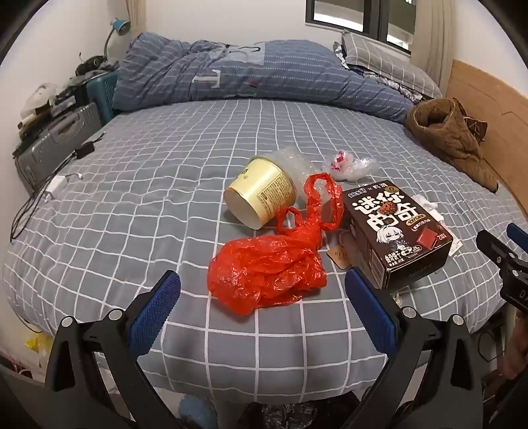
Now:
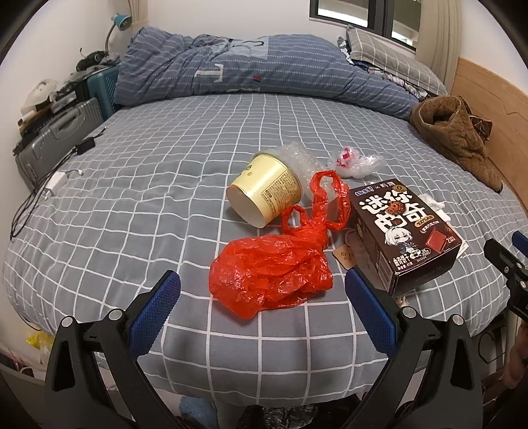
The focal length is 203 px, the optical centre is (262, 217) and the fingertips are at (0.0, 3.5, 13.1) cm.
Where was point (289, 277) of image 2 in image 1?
[284, 275]
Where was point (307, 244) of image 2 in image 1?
[301, 244]
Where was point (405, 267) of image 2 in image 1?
[396, 263]
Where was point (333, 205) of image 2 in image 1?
[327, 207]
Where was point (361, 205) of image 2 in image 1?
[354, 206]
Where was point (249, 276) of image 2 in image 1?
[245, 273]
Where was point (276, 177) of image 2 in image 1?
[271, 180]
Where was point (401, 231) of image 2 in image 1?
[392, 229]
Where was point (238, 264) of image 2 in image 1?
[235, 263]
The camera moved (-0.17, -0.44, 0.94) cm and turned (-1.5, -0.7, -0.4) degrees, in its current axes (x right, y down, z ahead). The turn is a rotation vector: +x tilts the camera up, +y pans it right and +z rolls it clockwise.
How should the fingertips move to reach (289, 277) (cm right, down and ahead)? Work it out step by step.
In image 1: (284, 275)
Lens distortion: small
With the camera's turn undone = (284, 275) rotated by (1.5, 0.7, 0.4) degrees = (286, 270)
Parallax in y = 270 − 277 = -7 px, too small to triangulate
Depth by eye ≈ 17.6 cm
Right of the camera ≈ 2.5 cm
Down from the camera ≈ 5.4 cm
Offset = (right, down, depth) − fingertips = (2.5, 5.4, 17.6) − (0.0, 3.5, 13.1) = (2.5, 1.9, 4.5) cm
Between the fingers? no
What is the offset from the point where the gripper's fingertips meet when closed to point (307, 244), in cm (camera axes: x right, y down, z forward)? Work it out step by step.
In image 1: (301, 244)
Lens distortion: small
With the camera's turn undone = (301, 244) rotated by (1.5, 0.7, 0.4) degrees = (303, 239)
Parallax in y = 239 − 244 = -5 px, too small to triangulate
Depth by eye ≈ 19.8 cm
Right of the camera ≈ 4.6 cm
Down from the camera ≈ 2.8 cm
Offset = (right, down, depth) − fingertips = (4.6, 2.8, 19.8) − (0.0, 3.5, 13.1) = (4.6, -0.7, 6.7) cm
Between the fingers? no
